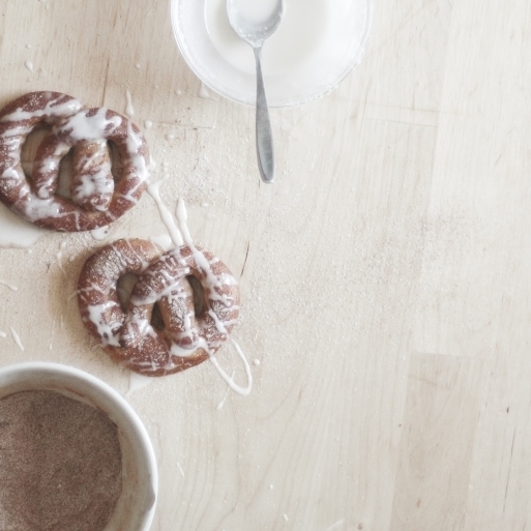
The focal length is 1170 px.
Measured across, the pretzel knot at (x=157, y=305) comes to 0.11 m.
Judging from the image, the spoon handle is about 0.09 m long.
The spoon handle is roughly 0.01 m across.
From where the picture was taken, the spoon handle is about 0.81 m away.
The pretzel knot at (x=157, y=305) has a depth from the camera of 0.84 m.
